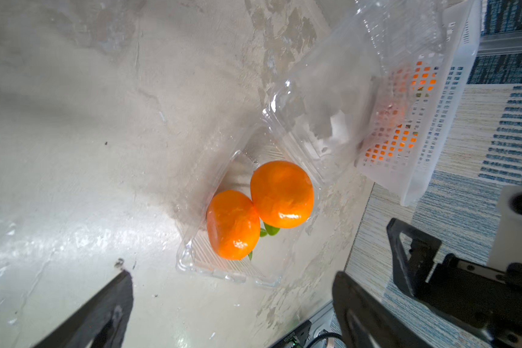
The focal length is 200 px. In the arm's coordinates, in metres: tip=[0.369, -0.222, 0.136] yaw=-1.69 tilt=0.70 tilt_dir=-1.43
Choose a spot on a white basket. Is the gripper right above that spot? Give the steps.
White basket: at (399, 161)
Where the gripper would land: (151, 193)
Offset right in the picture ≈ 0.423 m
Offset up in the picture ≈ -0.033 m (measured parallel to the ground, though from here the point appears above the landing spot)
Picture right, in the arm's axes = (cos(yaw), sin(yaw)) = (cos(-1.69), sin(-1.69)) = (-0.119, -0.993)
Picture up, in the arm's axes = (-sin(yaw), cos(yaw)) = (0.993, -0.119)
Move = offset right · picture right + offset up · picture up = 0.423 · (-0.119, -0.993) + (-0.033) · (0.993, -0.119) = (-0.083, -0.416) m
New position = tip + move = (0.369, -0.222) + (-0.083, -0.416) = (0.286, -0.638) m
Distance to move = √((-0.083)² + (-0.416)²) = 0.424 m
Lined up (within 0.02 m)? 0.424 ≥ 0.02, so no
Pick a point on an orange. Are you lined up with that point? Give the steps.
Orange: at (282, 190)
Where the gripper would land: (151, 193)
Offset right in the picture ≈ 0.093 m
Offset up in the picture ≈ 0.001 m
Picture right, in the arm's axes = (cos(yaw), sin(yaw)) = (cos(-1.69), sin(-1.69)) = (-0.119, -0.993)
Picture up, in the arm's axes = (-sin(yaw), cos(yaw)) = (0.993, -0.119)
Move = offset right · picture right + offset up · picture up = 0.093 · (-0.119, -0.993) + 0.001 · (0.993, -0.119) = (-0.010, -0.092) m
New position = tip + move = (0.369, -0.222) + (-0.010, -0.092) = (0.359, -0.314) m
Distance to move = √((-0.010)² + (-0.092)²) = 0.093 m
Lined up (within 0.02 m)? 0.093 ≥ 0.02, so no
